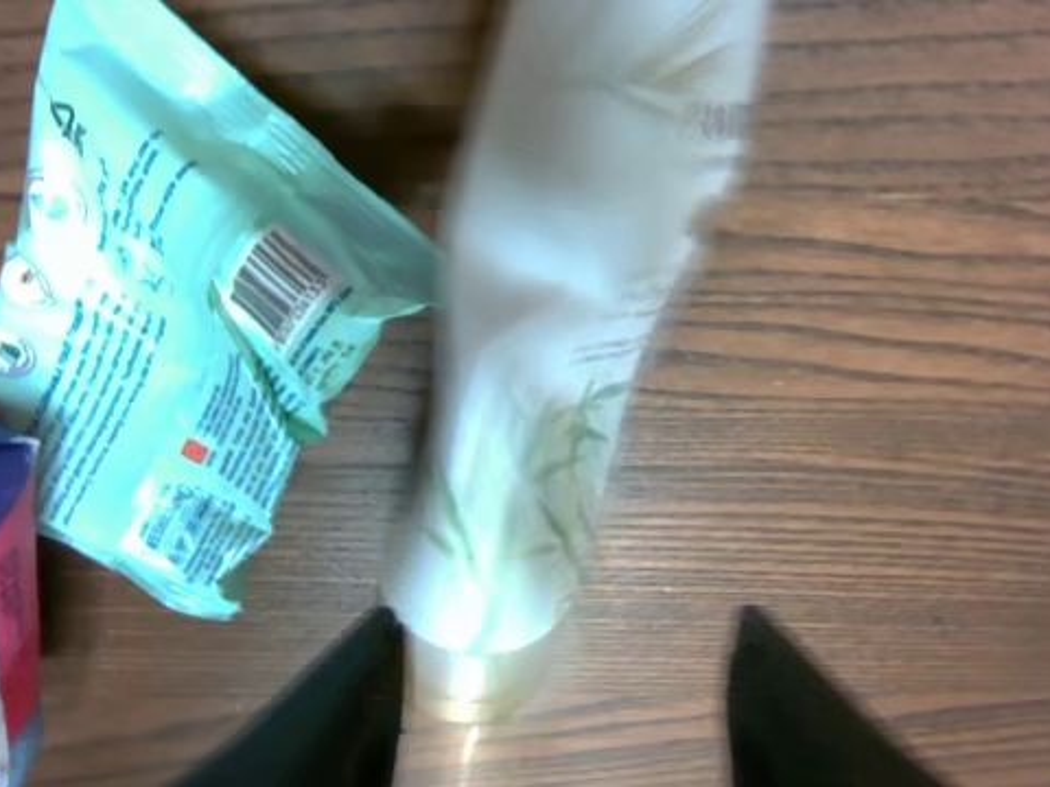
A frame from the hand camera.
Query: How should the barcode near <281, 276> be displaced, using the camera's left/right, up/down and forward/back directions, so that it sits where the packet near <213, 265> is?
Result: 1.3 cm to the left, then 0.2 cm up, then 0.1 cm forward
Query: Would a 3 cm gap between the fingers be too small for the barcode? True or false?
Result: false
